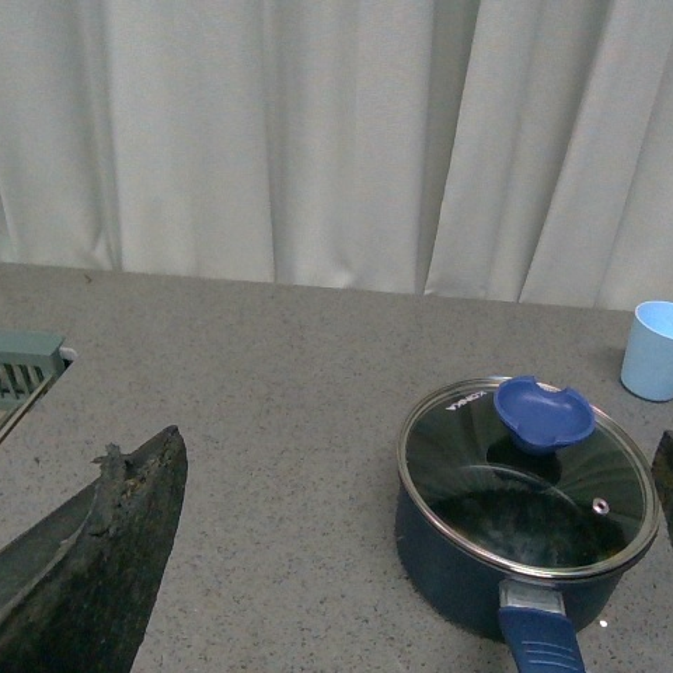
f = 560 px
How far is the lidded pot at 442,562 displaced sideways from the gripper fingers (metres)? Use signs: + is right. Answer: 0.037
Does the robot need to move its hand up or down, as its camera sees things, to point at the lidded pot at 442,562? Answer: down
How far does the TCP still need to travel forward to reach the level of the lidded pot at 442,562 (metres)? Answer: 0.145
